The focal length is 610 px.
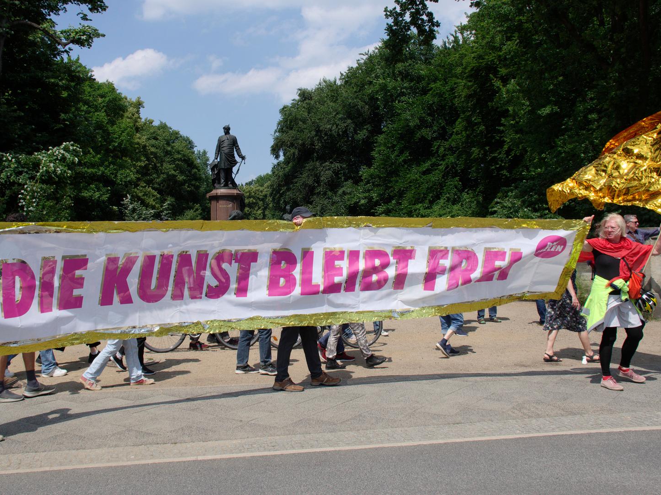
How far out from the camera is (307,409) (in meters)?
5.84

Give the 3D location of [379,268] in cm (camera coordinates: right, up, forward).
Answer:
(53, -23, 661)

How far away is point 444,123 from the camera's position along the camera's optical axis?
122 ft

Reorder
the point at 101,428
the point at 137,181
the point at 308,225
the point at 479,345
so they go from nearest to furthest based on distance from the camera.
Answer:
1. the point at 101,428
2. the point at 308,225
3. the point at 479,345
4. the point at 137,181

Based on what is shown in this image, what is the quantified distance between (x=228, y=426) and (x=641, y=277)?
4.49 m

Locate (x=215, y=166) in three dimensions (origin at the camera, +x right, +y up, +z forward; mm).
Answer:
(-3645, 2565, 19062)

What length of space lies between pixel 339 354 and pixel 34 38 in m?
17.2

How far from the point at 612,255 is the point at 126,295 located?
16.3 ft

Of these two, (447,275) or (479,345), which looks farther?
(479,345)

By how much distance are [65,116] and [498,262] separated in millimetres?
21095

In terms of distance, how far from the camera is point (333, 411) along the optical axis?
5736mm

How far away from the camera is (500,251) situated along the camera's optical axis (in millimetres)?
6985

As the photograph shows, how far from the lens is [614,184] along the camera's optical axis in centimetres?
687

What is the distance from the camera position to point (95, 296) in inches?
221

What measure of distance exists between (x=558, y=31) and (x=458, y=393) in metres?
14.1

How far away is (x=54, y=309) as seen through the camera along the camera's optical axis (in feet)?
17.8

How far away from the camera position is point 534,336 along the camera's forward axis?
10.5 metres

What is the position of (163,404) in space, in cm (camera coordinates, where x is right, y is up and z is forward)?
(-169, -159, 606)

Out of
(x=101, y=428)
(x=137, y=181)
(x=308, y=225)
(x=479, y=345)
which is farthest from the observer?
(x=137, y=181)

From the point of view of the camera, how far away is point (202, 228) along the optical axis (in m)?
6.08

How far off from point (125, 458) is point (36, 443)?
944 millimetres

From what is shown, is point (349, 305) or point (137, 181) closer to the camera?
point (349, 305)

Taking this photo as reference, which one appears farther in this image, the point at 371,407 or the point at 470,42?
the point at 470,42
